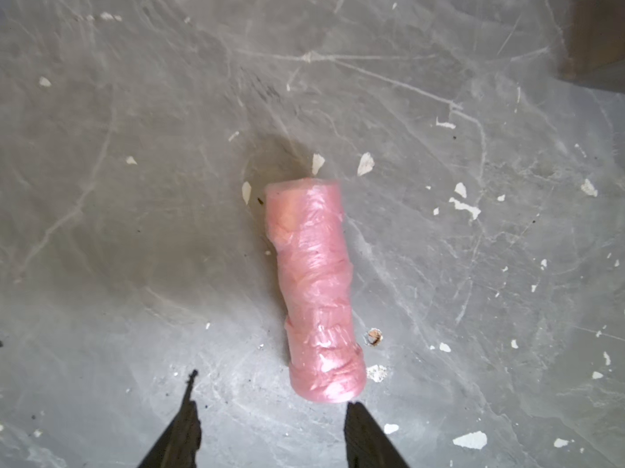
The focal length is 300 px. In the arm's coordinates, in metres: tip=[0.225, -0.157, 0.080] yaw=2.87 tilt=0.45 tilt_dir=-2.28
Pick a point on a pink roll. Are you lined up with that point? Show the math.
Pink roll: pixel (303, 202)
Where the gripper would land: (242, 338)
Gap right in the picture ≈ 0.023 m
Gap up in the picture ≈ 0.068 m
Picture right, in the arm's axes = (cos(yaw), sin(yaw)) = (cos(2.87), sin(2.87)) = (-0.963, 0.268)
Picture up, in the arm's axes = (-sin(yaw), cos(yaw)) = (-0.268, -0.963)
Move = gap right · picture right + gap up · picture up = 0.023 · (-0.963, 0.268) + 0.068 · (-0.268, -0.963) = (-0.040, -0.059) m
Target = tip + move = (0.225, -0.157) + (-0.040, -0.059) = (0.185, -0.216) m
Length of the move = √((-0.040)² + (-0.059)²) = 0.071 m
Lined up (within 0.02 m)? 0.071 ≥ 0.02, so no
